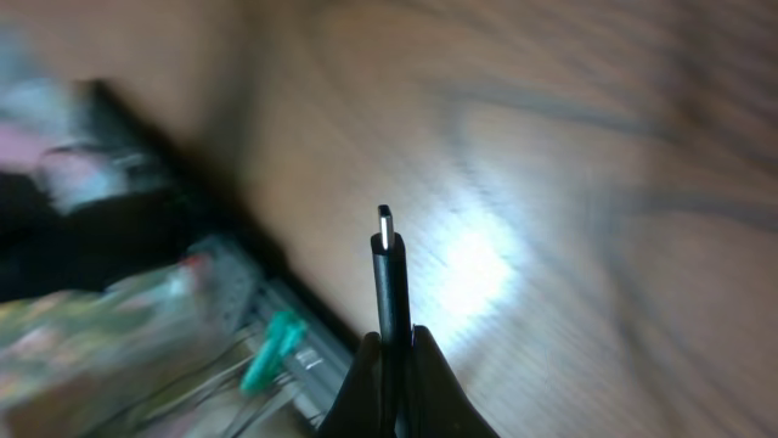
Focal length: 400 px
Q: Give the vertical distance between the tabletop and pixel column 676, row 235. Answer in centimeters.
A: 0.0
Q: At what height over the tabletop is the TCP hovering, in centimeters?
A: 13.1
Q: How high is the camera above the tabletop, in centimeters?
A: 20.1
